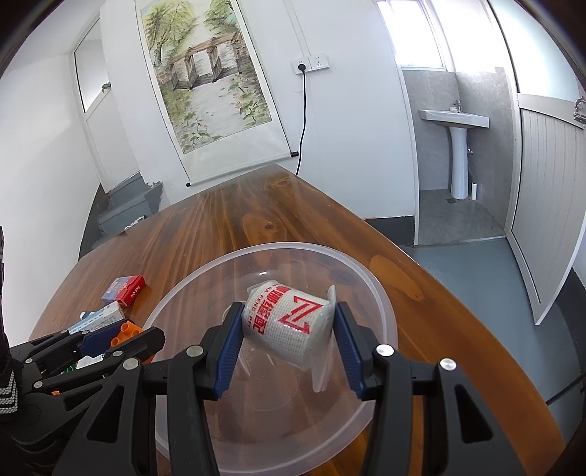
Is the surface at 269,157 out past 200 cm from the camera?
no
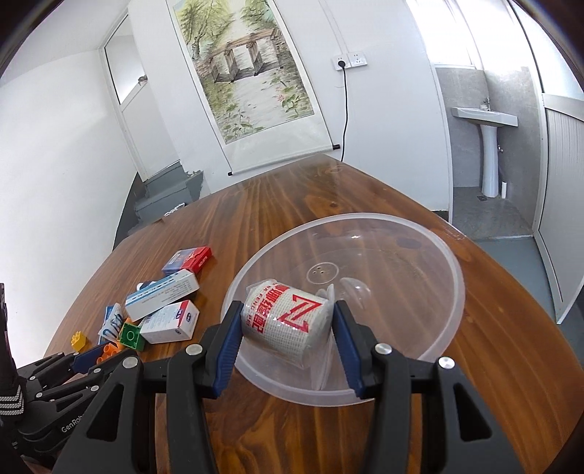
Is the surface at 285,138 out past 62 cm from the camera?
yes
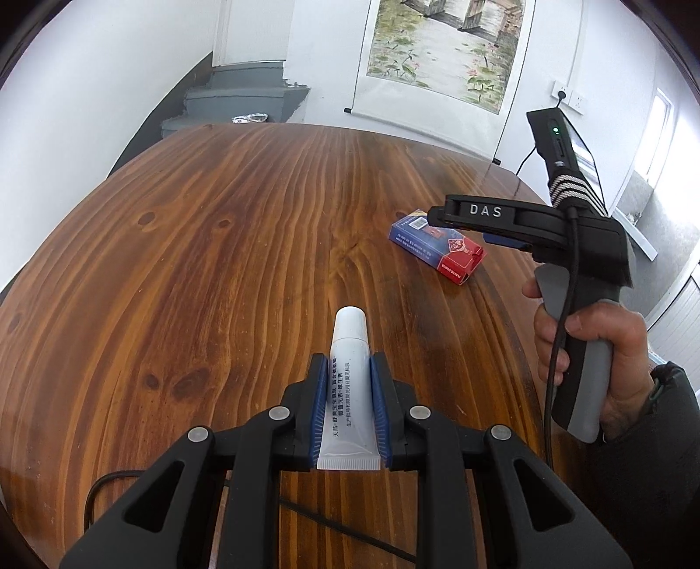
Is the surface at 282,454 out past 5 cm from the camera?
yes
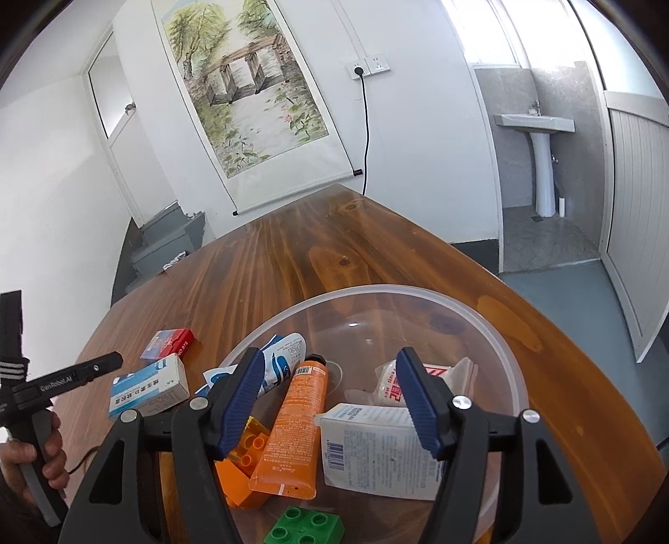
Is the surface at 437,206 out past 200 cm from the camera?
no
